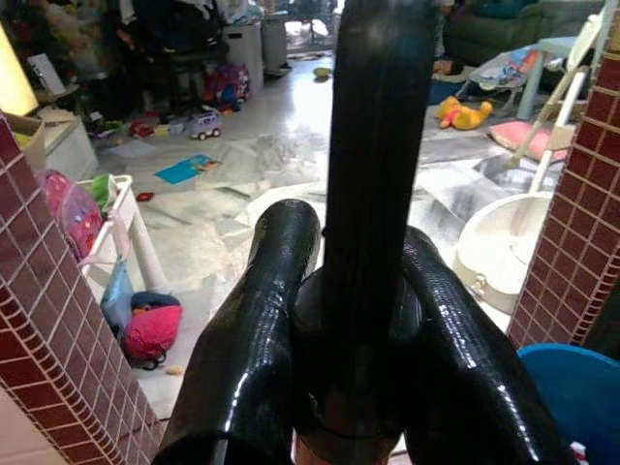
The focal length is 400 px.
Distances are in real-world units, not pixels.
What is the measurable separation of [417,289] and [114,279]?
1.08 m

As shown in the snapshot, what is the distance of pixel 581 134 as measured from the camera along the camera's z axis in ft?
2.14

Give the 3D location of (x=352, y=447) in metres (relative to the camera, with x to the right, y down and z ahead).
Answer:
(0.007, 0.039, 0.071)

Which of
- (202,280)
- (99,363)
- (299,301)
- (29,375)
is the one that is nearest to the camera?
(299,301)

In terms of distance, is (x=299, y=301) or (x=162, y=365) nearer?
(x=299, y=301)

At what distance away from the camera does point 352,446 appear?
2.80 inches

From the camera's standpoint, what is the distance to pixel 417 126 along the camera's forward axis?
0.198 feet

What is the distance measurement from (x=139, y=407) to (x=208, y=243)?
731mm

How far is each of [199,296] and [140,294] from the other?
16.1 cm

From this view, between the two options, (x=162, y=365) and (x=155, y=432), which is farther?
(x=162, y=365)

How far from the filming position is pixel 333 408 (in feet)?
0.22

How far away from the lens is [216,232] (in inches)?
57.55

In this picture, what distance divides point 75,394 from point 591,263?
0.82 meters

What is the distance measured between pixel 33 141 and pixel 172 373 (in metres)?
0.63

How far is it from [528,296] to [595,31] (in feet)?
2.88

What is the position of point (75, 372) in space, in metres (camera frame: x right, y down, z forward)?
(-0.314, 0.185, 0.519)

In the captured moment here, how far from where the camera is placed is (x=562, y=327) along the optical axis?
30.27 inches

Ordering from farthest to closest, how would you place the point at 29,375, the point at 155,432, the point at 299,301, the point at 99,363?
1. the point at 155,432
2. the point at 99,363
3. the point at 29,375
4. the point at 299,301

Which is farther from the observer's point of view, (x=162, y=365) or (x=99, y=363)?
(x=162, y=365)

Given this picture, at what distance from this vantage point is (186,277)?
125.6cm

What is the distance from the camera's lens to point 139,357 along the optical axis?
97.8 cm

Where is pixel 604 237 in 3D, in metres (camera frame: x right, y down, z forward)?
(0.474, 0.009, 0.640)

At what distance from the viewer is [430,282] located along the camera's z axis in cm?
6.9
